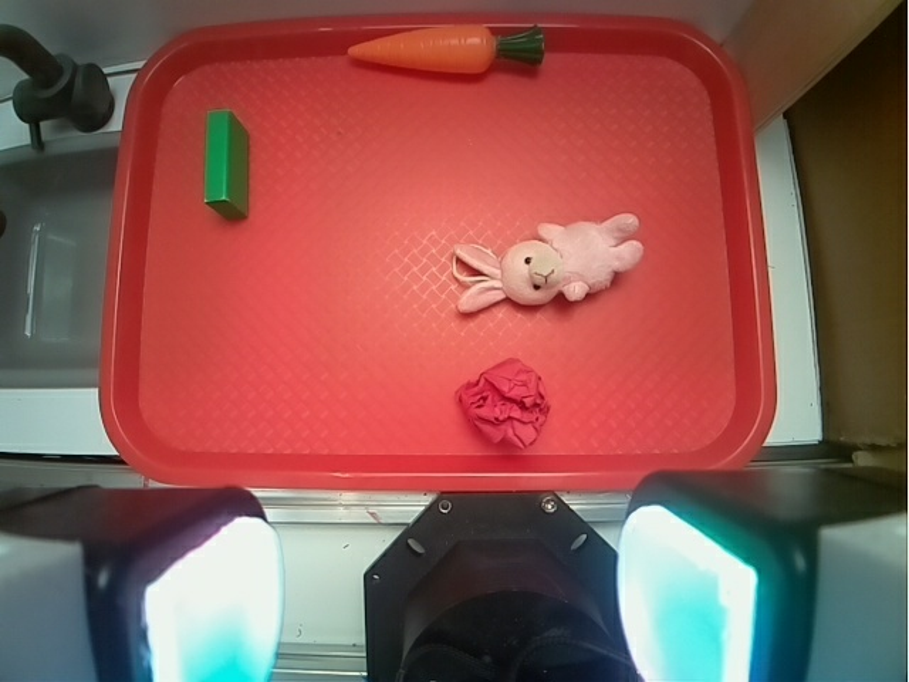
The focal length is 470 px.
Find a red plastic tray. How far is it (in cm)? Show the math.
Position in the image: (426, 468)
Opposite edges: (110, 253), (764, 253)
Size in pixels = 764 - 110 = 654 px
True size ~ 41.1 cm
Distance = focal length * true size / size in pixels = 470 * 41.1 / 654 = 29.5 cm
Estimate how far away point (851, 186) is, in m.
0.256
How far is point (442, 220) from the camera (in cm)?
29.6
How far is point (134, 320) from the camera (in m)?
0.295
